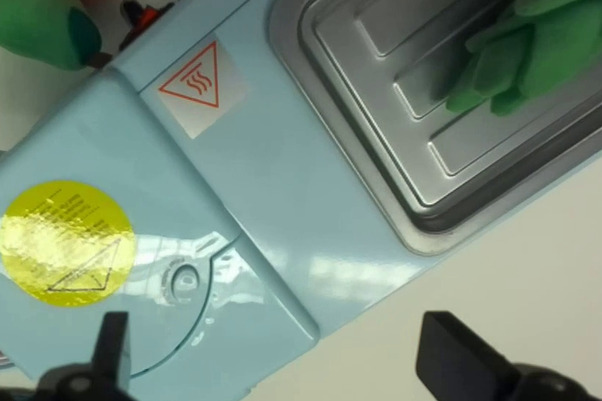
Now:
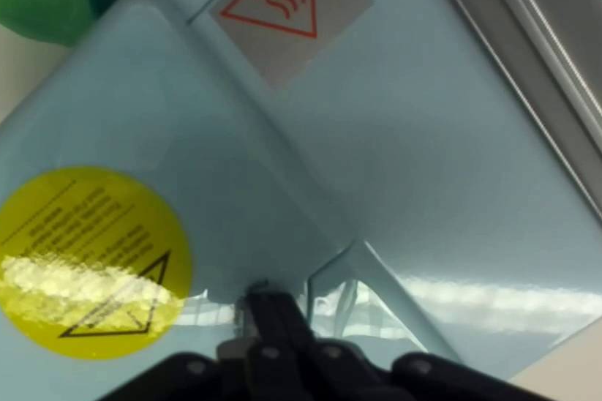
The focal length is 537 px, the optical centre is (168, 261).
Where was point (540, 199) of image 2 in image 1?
[357, 214]
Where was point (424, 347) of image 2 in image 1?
[286, 308]
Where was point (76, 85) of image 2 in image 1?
[64, 129]
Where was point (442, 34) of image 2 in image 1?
[295, 110]
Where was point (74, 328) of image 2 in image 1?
[55, 286]
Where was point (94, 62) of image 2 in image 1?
[77, 115]
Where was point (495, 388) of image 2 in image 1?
on the gripper
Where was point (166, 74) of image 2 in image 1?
[122, 125]
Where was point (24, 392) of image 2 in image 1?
[19, 327]
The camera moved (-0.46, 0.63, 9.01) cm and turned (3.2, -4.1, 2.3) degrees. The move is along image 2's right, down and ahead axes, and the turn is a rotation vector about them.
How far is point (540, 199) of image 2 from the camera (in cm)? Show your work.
Same point in image 1: (357, 214)
Lens distortion: small
Without the rotation = (357, 214) rotated by (-3.2, 4.1, -2.3) degrees = (399, 235)
Shift in x = 399 - 540 = -141 px
Pixels from centre = 399 - 168 = 231 px
Depth = (focal length * move right - pixels from centre * move ahead) / shift = (537 * (-0.46) - 231 * 9.01) / (-141) = (-247.02 - 2081.31) / (-141) = -2328.33 / (-141) = 16.5 cm
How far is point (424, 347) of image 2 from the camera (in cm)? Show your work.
Same point in image 1: (286, 308)
Lens distortion: small
Without the rotation = (286, 308) rotated by (-3.2, 4.1, -2.3) degrees = (330, 334)
Shift in x = 330 - 424 = -94 px
Pixels from centre = 330 - 168 = 162 px
Depth = (focal length * move right - pixels from centre * move ahead) / shift = (537 * (-0.46) - 162 * 9.01) / (-94) = (-247.02 - 1459.62) / (-94) = -1706.64 / (-94) = 18.2 cm
